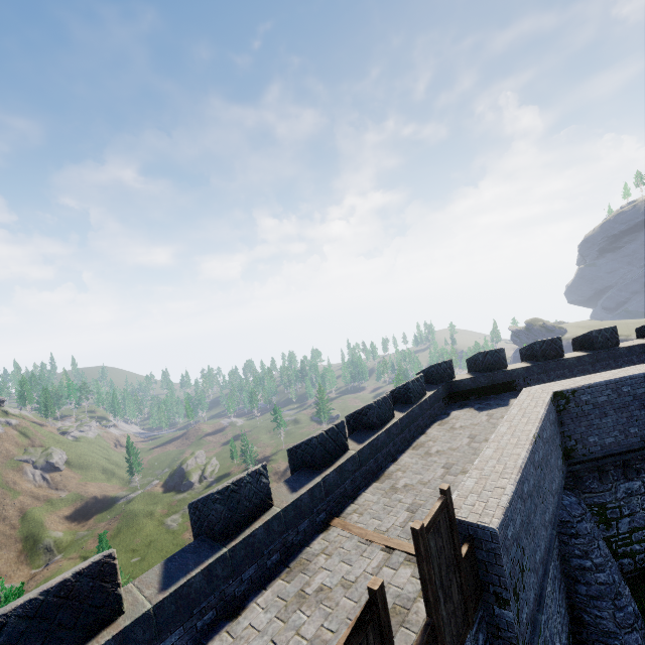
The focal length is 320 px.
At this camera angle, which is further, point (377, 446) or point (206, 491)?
point (206, 491)

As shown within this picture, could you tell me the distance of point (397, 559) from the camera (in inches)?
251

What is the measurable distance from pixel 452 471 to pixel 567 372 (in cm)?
1058

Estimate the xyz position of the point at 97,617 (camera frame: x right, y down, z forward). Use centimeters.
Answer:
(-326, 426, 466)

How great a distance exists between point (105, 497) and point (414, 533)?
94.9m

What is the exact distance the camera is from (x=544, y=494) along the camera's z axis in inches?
324

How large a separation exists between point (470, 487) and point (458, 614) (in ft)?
7.44

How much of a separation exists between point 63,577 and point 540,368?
59.1 ft

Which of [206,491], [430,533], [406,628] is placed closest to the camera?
[430,533]

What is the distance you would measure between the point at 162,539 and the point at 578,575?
65.2m

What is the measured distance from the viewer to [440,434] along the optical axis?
1192 cm

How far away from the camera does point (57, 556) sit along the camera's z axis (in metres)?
57.5

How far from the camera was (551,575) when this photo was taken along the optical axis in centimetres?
970

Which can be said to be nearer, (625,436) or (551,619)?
(551,619)

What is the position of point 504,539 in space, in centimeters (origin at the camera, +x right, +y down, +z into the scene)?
(311, 371, 552)

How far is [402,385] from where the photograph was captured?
511 inches

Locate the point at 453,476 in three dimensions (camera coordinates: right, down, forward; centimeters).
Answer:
(365, 430, 902)

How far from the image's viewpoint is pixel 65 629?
4395mm

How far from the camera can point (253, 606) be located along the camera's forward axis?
5875 mm

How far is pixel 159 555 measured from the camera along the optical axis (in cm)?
5159

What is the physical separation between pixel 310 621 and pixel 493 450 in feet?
17.7

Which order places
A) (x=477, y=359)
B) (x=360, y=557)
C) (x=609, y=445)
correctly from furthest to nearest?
(x=477, y=359)
(x=609, y=445)
(x=360, y=557)

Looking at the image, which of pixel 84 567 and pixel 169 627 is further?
pixel 169 627
